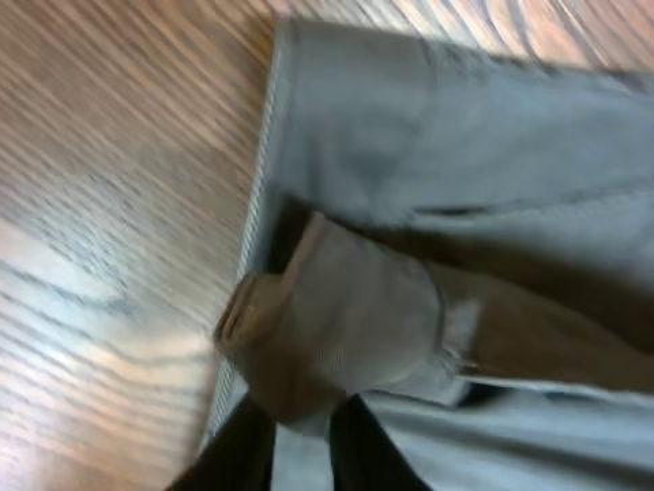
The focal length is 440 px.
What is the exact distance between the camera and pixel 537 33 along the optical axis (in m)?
0.142

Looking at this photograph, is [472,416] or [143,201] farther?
[472,416]

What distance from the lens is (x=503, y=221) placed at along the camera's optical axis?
0.166 m

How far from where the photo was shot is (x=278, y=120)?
139 mm

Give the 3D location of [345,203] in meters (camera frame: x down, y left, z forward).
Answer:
(-0.014, -0.006, 0.154)

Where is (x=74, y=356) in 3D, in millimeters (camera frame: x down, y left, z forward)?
(41, 94, 160)

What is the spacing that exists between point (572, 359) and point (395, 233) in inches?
3.88

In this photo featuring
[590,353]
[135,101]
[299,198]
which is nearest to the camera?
[135,101]

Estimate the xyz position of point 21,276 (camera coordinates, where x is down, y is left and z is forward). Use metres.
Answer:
(0.010, 0.104, 0.144)

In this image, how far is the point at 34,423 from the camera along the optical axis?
0.168 m

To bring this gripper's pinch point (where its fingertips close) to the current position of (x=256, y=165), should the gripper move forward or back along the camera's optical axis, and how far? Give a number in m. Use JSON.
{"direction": "forward", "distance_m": 0.048}

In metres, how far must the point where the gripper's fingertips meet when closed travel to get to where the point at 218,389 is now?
0.093

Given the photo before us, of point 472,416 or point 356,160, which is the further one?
point 472,416

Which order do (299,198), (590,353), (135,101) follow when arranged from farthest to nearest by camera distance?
(590,353), (299,198), (135,101)

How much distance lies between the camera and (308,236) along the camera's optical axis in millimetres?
152

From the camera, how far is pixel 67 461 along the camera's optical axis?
0.586 feet

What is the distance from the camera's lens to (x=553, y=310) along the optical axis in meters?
0.184

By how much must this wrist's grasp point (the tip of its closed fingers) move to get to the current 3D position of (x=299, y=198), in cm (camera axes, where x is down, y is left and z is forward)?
(-5.0, 0.4, 5.6)

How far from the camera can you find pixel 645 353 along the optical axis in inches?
7.95

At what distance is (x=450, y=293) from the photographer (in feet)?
0.559

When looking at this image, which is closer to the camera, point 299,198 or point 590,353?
point 299,198

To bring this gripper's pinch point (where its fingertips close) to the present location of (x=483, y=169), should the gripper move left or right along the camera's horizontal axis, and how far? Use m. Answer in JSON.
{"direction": "right", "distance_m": 0.060}

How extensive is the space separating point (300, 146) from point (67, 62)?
0.072 metres

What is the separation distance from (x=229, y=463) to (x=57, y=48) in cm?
12.2

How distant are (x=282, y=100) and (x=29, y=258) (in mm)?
99

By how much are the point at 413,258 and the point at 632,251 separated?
0.090 metres
